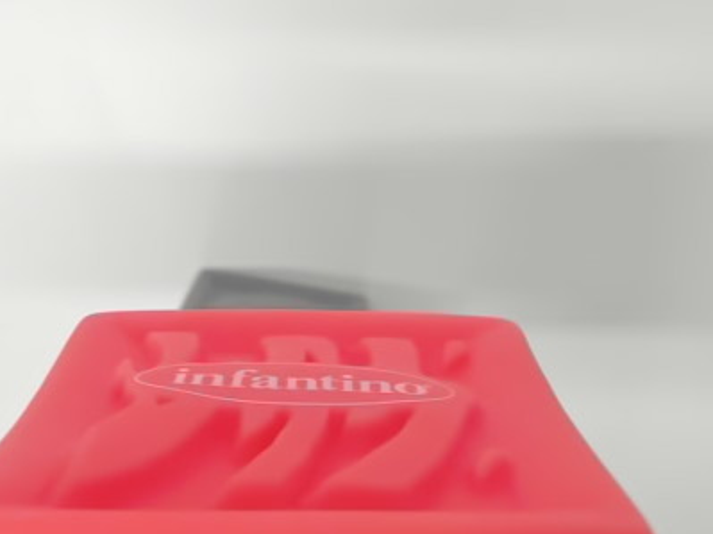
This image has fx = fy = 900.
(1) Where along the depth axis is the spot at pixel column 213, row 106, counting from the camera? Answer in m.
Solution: 0.272 m
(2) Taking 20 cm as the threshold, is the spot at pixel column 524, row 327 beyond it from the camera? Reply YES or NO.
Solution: YES
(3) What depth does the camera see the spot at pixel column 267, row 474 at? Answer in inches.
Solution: 3.0 in
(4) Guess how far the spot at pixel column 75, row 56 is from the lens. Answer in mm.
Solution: 267 mm
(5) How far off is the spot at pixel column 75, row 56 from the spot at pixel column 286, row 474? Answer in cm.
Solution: 22.0 cm
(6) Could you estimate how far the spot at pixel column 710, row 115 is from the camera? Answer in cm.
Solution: 27.7 cm
